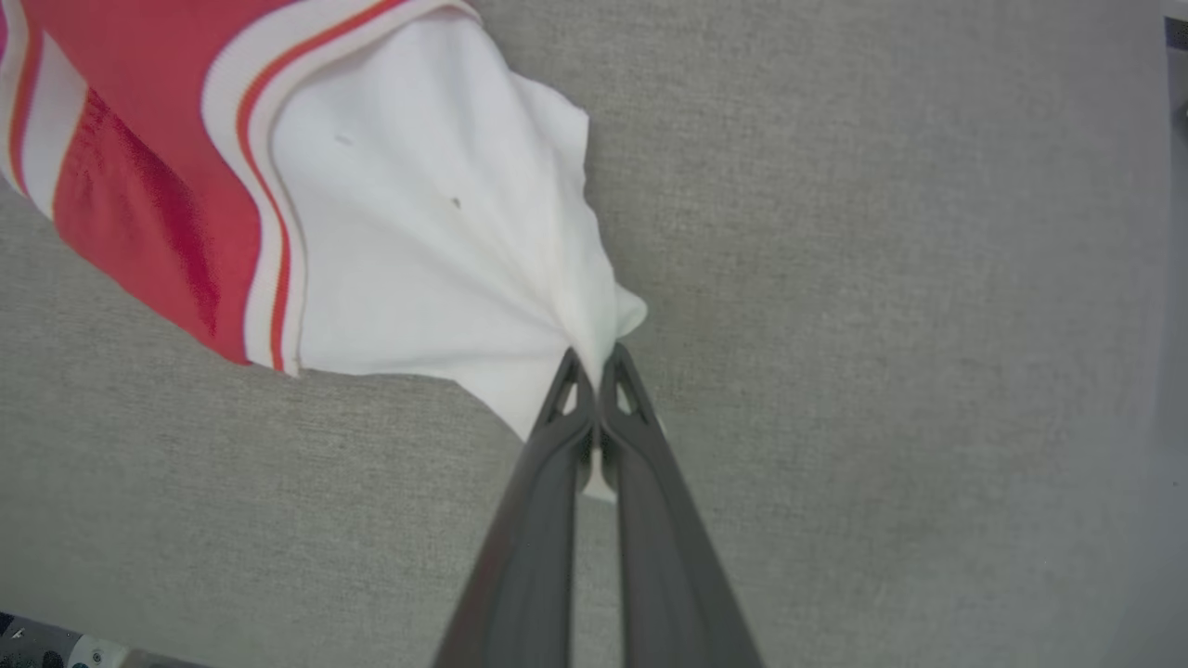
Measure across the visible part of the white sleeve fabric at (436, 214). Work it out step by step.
Real size ≈ 12.1 cm
Endpoints: (383, 41), (497, 413)
Apparent size = √((497 - 383)² + (413 - 41)²) = 389 px
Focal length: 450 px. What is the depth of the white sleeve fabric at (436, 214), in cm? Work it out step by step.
Depth = focal length · real size / apparent size = 450 · 12.1 / 389 = 14.0 cm
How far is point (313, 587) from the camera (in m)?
0.153
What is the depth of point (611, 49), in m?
0.151
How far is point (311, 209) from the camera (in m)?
0.142
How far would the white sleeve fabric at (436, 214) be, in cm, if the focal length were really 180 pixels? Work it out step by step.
Depth = focal length · real size / apparent size = 180 · 12.1 / 389 = 5.6 cm
